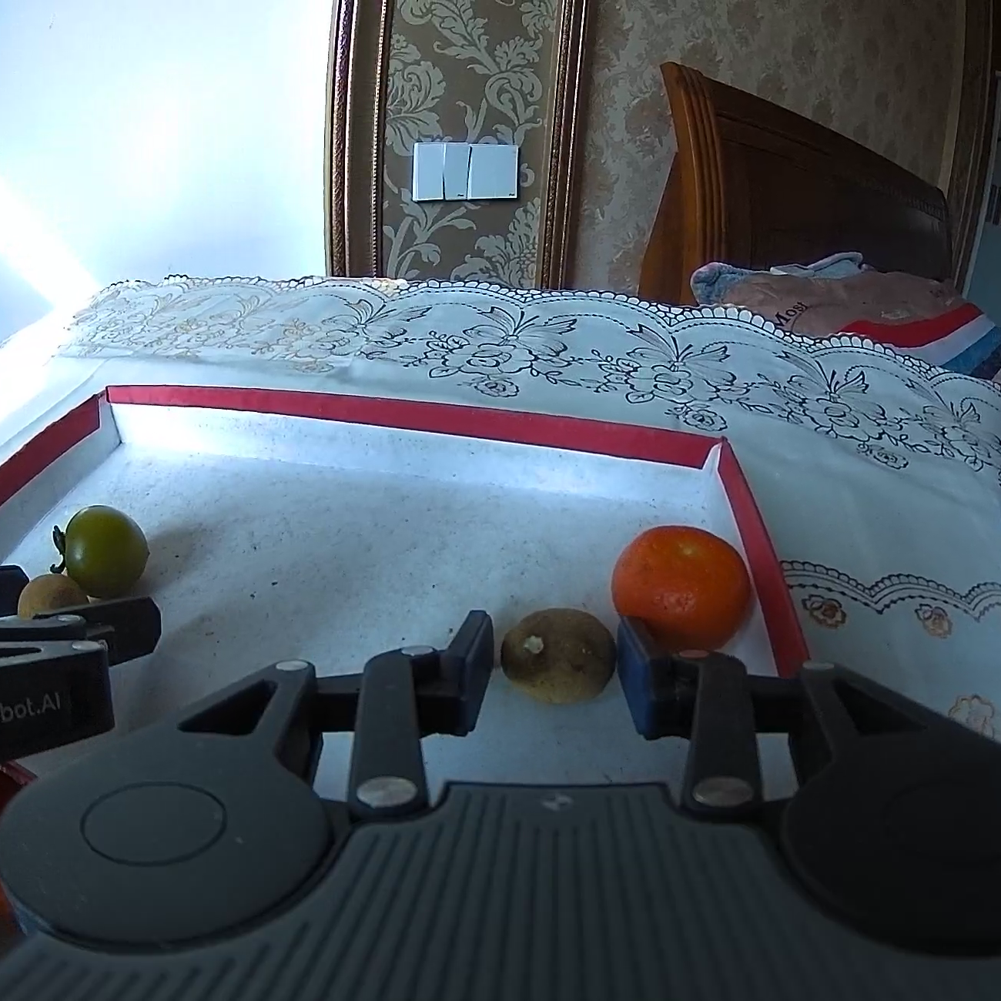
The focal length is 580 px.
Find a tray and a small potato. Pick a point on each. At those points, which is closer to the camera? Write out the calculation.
Tray: pixel (326, 530), depth: about 21.1 cm
Small potato: pixel (557, 654), depth: about 13.8 cm
Comparison: 13.8 < 21.1
Answer: small potato
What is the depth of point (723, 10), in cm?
87.4
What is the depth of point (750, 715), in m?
0.072
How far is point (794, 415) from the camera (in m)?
0.338
